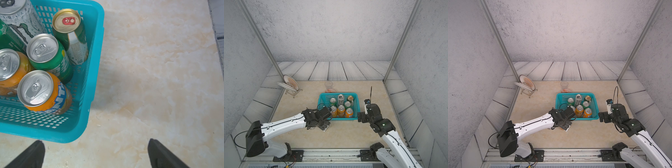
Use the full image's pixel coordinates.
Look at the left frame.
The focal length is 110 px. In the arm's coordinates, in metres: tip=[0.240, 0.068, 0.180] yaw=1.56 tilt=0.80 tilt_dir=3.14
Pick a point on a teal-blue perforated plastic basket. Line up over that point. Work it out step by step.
Teal-blue perforated plastic basket: at (61, 132)
Going straight down, the gripper lands at: (98, 128)
Offset right in the image ≈ -0.053 m
Offset up in the image ≈ 0.000 m
Image right, in the arm's axes = (cos(yaw), sin(yaw)) = (cos(1.56), sin(1.56)) = (0.011, 1.000)
Image up, in the arm's axes = (-sin(yaw), cos(yaw)) = (-1.000, 0.011)
Move = offset right × image right + offset up × image up = -0.053 × (0.011, 1.000) + 0.000 × (-1.000, 0.011) = (-0.001, -0.053) m
New position = tip + move = (0.240, 0.068) + (-0.001, -0.053) = (0.239, 0.015) m
Length of the move = √((-0.001)² + (-0.053)²) = 0.053 m
Lined up already (within 0.02 m)? 0.053 ≥ 0.02, so no
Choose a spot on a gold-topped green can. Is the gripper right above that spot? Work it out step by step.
Gold-topped green can: at (69, 31)
Going straight down, the gripper lands at: (98, 128)
Offset right in the image ≈ -0.052 m
Offset up in the image ≈ 0.157 m
Image right, in the arm's axes = (cos(yaw), sin(yaw)) = (cos(1.56), sin(1.56)) = (0.011, 1.000)
Image up, in the arm's axes = (-sin(yaw), cos(yaw)) = (-1.000, 0.011)
Move = offset right × image right + offset up × image up = -0.052 × (0.011, 1.000) + 0.157 × (-1.000, 0.011) = (-0.158, -0.050) m
New position = tip + move = (0.240, 0.068) + (-0.158, -0.050) = (0.082, 0.018) m
Length of the move = √((-0.158)² + (-0.050)²) = 0.166 m
Lined up (within 0.02 m)? 0.166 ≥ 0.02, so no
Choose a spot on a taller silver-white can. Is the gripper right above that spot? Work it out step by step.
Taller silver-white can: at (18, 17)
Going straight down, the gripper lands at: (98, 128)
Offset right in the image ≈ -0.126 m
Offset up in the image ≈ 0.160 m
Image right, in the arm's axes = (cos(yaw), sin(yaw)) = (cos(1.56), sin(1.56)) = (0.011, 1.000)
Image up, in the arm's axes = (-sin(yaw), cos(yaw)) = (-1.000, 0.011)
Move = offset right × image right + offset up × image up = -0.126 × (0.011, 1.000) + 0.160 × (-1.000, 0.011) = (-0.161, -0.124) m
New position = tip + move = (0.240, 0.068) + (-0.161, -0.124) = (0.079, -0.056) m
Length of the move = √((-0.161)² + (-0.124)²) = 0.203 m
Lined up (within 0.02 m)? 0.203 ≥ 0.02, so no
